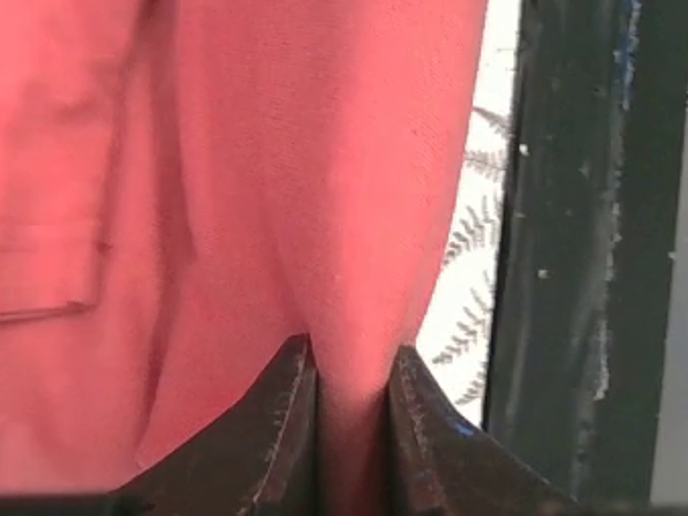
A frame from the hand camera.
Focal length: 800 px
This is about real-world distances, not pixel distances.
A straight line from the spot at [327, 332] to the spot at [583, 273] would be 244 millimeters long.
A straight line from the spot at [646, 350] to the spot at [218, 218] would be 273 millimeters long.
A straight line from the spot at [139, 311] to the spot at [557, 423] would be 200 millimeters long.
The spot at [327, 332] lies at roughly 123 millimeters from the camera.
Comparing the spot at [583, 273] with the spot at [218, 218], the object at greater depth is the spot at [583, 273].
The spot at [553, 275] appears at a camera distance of 330 millimeters.
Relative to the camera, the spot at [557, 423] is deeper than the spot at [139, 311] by 130 millimeters.
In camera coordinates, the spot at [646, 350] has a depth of 374 millimeters.
